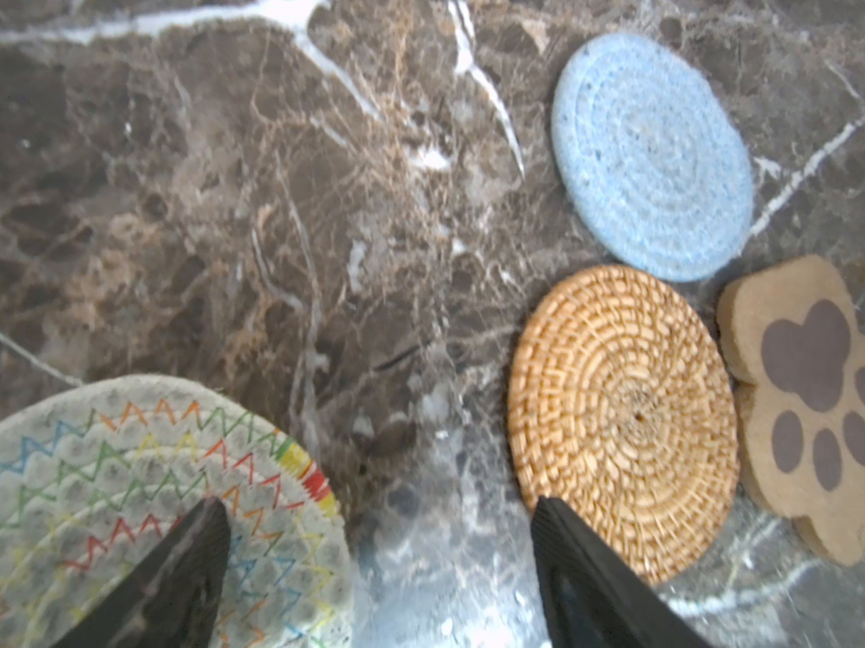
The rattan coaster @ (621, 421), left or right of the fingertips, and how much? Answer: right: 3.5 in
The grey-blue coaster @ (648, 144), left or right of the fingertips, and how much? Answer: right: 4.6 in
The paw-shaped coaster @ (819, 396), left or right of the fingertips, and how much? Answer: right: 7.8 in
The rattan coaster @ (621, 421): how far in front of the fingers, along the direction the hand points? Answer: 1.8 in
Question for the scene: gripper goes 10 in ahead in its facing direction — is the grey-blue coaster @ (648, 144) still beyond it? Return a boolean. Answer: false
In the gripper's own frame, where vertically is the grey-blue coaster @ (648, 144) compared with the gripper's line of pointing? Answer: up: 2.7 in
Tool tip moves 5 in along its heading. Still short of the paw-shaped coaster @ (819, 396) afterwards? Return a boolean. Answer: false
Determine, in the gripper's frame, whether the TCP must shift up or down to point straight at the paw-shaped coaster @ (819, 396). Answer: down
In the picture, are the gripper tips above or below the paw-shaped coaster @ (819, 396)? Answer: below
